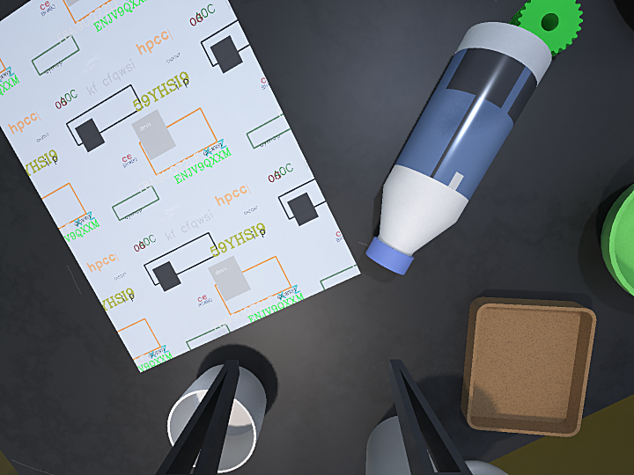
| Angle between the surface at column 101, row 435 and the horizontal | 0° |
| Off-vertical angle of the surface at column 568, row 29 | 90° |
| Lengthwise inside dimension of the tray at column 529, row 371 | 95mm |
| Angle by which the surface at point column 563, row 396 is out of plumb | 89° |
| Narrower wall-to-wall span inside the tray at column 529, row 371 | 76mm |
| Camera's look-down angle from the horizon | 80° |
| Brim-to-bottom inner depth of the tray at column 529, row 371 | 12mm |
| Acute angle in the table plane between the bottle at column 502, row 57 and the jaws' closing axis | 63° |
